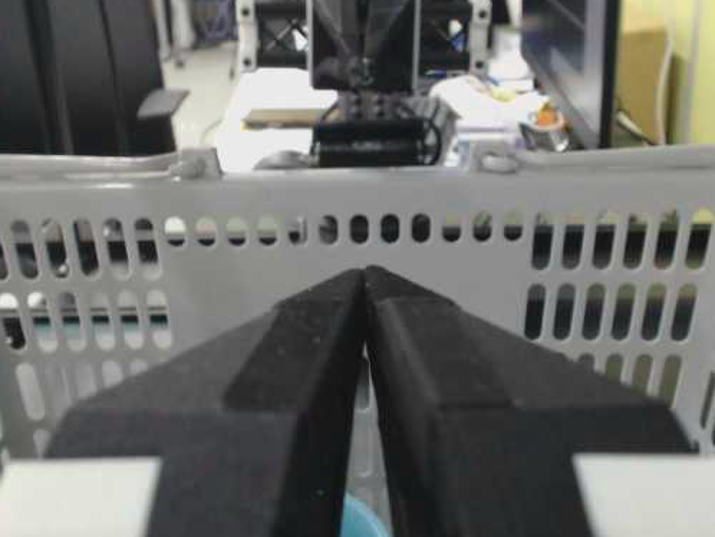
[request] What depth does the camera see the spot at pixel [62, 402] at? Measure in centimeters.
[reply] Roughly 40.8 centimeters.
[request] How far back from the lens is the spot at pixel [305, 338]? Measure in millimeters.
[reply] I'd say 112 millimeters.
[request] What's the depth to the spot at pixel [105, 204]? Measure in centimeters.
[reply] 38.5 centimeters, roughly.
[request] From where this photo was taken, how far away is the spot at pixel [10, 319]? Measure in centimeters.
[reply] 39.9 centimeters from the camera.
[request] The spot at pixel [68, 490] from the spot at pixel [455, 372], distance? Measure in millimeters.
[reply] Close to 41 millimeters.
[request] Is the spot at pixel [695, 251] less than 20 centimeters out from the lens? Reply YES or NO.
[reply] NO.
